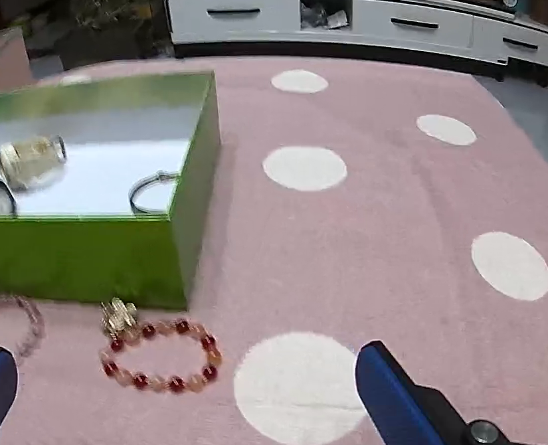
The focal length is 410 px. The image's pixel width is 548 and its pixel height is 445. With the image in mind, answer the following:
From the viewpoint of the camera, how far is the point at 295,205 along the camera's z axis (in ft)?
1.04

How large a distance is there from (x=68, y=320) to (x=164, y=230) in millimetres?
98

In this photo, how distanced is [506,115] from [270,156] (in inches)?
13.52

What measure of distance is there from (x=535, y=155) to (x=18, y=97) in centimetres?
56.3

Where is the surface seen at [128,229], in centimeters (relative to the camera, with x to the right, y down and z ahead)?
(-7.2, 0.3, 19.4)

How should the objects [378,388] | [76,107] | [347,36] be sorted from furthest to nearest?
[347,36]
[76,107]
[378,388]

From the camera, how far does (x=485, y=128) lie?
17.06 inches

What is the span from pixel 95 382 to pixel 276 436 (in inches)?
4.03

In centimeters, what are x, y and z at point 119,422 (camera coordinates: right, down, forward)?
(-7.5, 10.3, 18.1)

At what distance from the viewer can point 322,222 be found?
0.991 ft

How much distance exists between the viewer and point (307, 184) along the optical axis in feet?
1.10

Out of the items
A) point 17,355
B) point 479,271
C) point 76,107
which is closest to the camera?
point 17,355

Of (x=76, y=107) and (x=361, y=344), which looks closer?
(x=361, y=344)

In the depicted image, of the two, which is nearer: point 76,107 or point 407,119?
point 76,107

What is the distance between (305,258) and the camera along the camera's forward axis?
0.28 m

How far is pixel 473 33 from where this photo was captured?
1.65 m

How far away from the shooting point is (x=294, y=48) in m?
1.81

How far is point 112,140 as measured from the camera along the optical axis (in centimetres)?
38.2

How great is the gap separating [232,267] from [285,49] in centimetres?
175.8

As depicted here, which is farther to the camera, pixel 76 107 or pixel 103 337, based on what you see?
pixel 76 107

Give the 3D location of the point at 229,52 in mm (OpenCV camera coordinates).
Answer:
(-185, -805, 1822)

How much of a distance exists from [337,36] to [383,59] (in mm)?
256

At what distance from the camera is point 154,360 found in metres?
0.21
